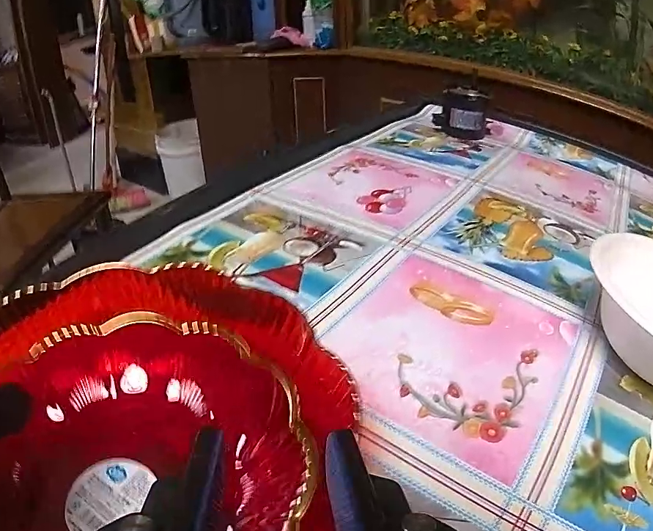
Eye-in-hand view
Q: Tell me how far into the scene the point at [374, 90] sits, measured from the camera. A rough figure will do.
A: 140 cm
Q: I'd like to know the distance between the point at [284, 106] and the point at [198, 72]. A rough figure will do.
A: 41 cm
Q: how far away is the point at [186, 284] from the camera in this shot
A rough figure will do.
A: 21 cm
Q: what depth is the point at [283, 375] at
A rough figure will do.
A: 17 cm
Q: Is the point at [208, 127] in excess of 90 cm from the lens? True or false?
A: True
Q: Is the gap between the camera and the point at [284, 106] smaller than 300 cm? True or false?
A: True
